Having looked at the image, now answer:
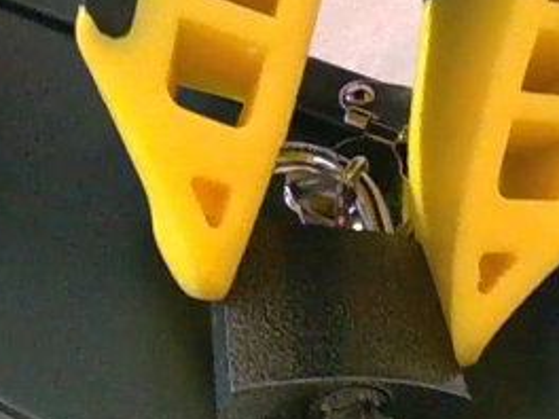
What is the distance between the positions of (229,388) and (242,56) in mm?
39

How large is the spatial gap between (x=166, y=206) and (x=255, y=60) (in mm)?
21

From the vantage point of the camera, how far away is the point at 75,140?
15.4cm

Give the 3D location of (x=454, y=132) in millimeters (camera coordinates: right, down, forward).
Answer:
(23, -10, 110)

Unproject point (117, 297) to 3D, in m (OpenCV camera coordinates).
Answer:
(-0.025, 0.014, 0.133)

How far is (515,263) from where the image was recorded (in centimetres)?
10.4

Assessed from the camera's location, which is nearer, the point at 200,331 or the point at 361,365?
the point at 361,365

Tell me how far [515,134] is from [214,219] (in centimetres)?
3.9

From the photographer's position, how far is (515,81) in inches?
3.85

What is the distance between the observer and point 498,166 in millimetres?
101

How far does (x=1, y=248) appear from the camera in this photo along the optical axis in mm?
139

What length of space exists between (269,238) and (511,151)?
1.35 inches

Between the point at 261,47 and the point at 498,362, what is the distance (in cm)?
6.3

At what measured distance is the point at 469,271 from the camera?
104 mm

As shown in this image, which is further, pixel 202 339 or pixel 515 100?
pixel 202 339

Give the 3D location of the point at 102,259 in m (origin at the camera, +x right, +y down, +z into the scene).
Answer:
(-0.028, 0.008, 0.138)

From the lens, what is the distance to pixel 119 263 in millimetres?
137

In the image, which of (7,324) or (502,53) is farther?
(7,324)

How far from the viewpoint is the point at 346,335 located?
0.103 m

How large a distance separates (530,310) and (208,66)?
6.7 centimetres

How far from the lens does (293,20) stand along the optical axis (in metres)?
0.095
